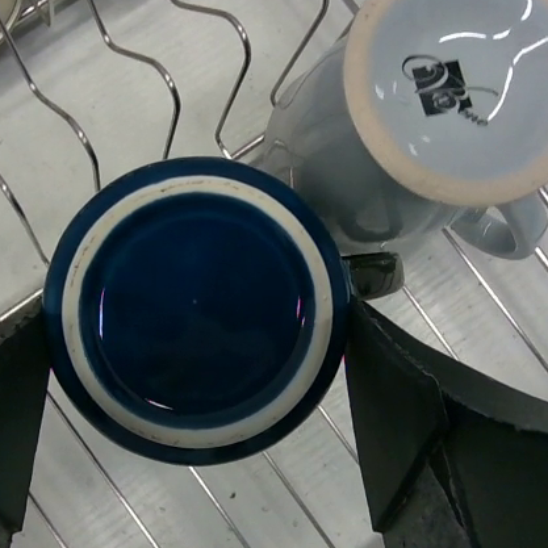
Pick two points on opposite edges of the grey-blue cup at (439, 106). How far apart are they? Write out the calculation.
True span ≈ 6.2 cm
Opposite edges: (351, 28), (537, 193)
Span in pixels = √((537 − 351)² + (193 − 28)²) = 249 px
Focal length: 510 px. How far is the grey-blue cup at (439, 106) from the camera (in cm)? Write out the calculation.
Depth = focal length × true span / span in pixels = 510 × 6.2 / 249 = 12.7 cm
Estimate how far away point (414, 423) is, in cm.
9.4
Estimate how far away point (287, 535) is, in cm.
23.6
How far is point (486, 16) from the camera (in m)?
0.13
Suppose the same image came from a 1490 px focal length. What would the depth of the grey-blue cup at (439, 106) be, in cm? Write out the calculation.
Depth = focal length × true span / span in pixels = 1490 × 6.2 / 249 = 37.1 cm
